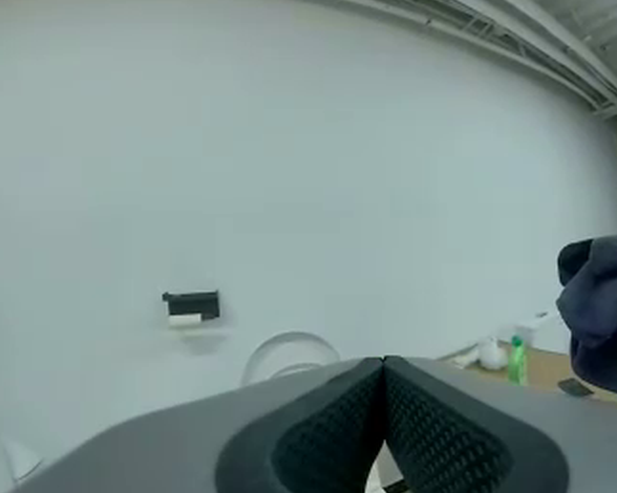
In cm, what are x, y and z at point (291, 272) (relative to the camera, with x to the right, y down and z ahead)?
(-6.3, 9.3, 106.5)

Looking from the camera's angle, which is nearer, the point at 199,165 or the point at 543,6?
the point at 199,165

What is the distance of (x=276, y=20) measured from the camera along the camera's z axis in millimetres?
1100

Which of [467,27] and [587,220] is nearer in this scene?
[467,27]

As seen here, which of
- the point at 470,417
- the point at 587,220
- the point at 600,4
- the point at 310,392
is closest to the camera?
the point at 470,417

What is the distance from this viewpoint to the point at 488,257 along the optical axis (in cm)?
130.6

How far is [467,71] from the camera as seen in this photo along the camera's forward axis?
4.498ft

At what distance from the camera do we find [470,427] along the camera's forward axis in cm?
6.1

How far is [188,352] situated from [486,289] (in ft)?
4.408

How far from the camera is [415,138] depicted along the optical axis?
4.046 feet

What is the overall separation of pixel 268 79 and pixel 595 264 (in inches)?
48.38

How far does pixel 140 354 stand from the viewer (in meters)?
0.930

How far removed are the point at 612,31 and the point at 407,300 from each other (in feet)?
8.949

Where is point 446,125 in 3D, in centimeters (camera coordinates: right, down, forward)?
(68.9, -63.2, 128.9)

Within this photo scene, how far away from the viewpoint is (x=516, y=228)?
1379 mm

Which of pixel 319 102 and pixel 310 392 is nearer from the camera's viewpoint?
pixel 310 392

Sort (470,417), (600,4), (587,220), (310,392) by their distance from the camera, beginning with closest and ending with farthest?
1. (470,417)
2. (310,392)
3. (600,4)
4. (587,220)

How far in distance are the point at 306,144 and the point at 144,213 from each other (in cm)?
63.1

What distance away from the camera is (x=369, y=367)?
4.02 inches

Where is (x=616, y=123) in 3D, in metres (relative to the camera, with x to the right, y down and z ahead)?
(3.751, -1.517, 2.089)

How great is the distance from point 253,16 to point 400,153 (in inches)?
35.92

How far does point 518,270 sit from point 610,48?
2.304 meters

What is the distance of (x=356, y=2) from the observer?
120.6 centimetres
